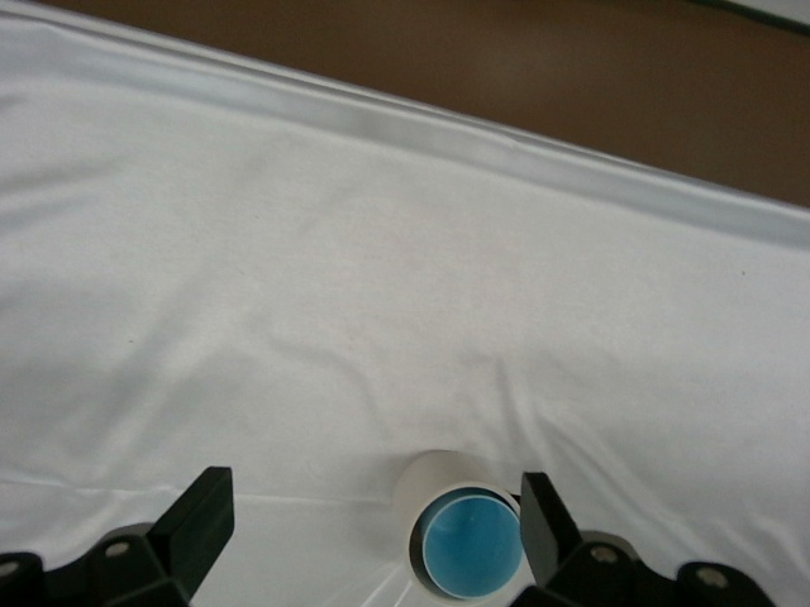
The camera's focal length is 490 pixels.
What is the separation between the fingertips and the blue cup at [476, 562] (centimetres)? About 23.4 centimetres
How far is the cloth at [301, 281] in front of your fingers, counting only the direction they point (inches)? About 10.0 inches
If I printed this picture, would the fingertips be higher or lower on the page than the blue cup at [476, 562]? Higher
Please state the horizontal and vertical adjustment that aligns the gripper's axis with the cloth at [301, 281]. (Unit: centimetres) Left: 8.0 centimetres and up: 6.3 centimetres
